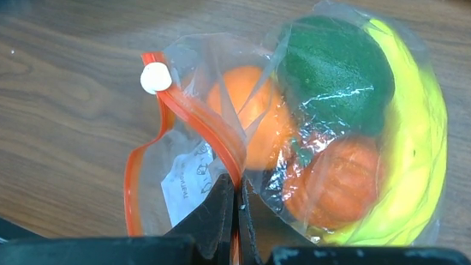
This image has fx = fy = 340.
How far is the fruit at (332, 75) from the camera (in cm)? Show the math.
Physical span ≈ 7.8 cm
Opposite edges: (278, 68), (393, 83)
Span in the image = sqrt((393 - 278)^2 + (83 - 68)^2) = 116 px
Distance from the camera = focal length * physical span / span in the image = 340 * 7.8 / 116 = 22.9 cm
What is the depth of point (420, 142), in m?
0.23
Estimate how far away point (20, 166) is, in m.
0.39
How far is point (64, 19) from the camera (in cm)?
37.1
